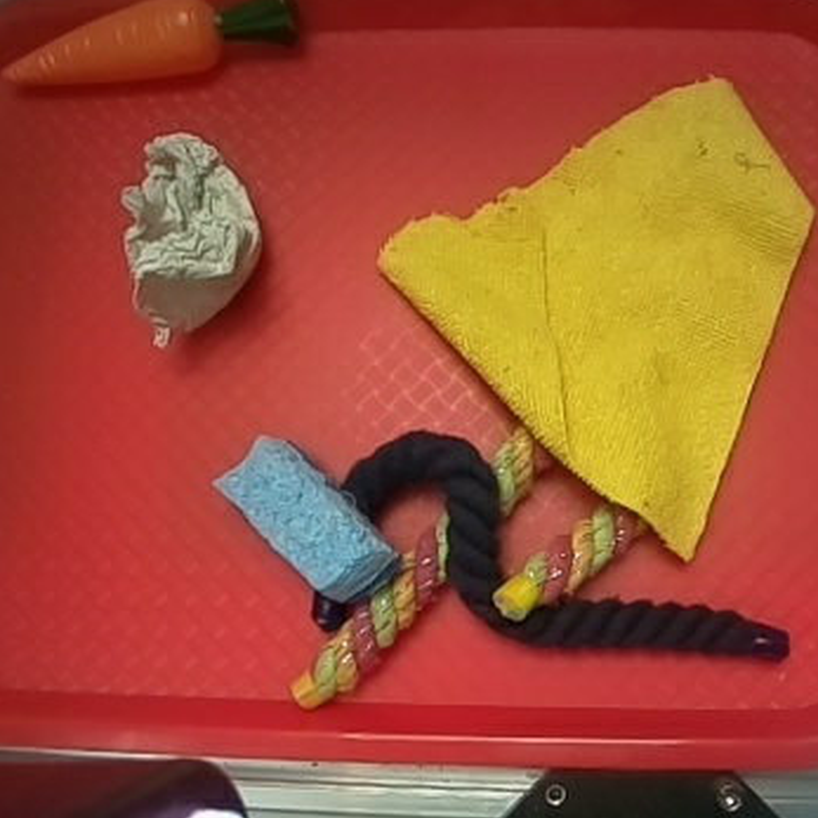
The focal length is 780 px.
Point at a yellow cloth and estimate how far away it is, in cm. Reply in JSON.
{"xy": [623, 305], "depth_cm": 28.4}
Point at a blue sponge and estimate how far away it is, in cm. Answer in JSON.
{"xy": [307, 519], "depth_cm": 25.2}
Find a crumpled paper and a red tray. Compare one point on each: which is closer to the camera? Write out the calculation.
Crumpled paper: at (189, 234), depth ≈ 25.7 cm
Red tray: at (48, 635), depth ≈ 29.1 cm
Compare the depths: 25.7 < 29.1
Closer to the camera: crumpled paper
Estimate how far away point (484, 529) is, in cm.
26.2
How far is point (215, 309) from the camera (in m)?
0.282
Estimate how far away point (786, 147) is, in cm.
29.6
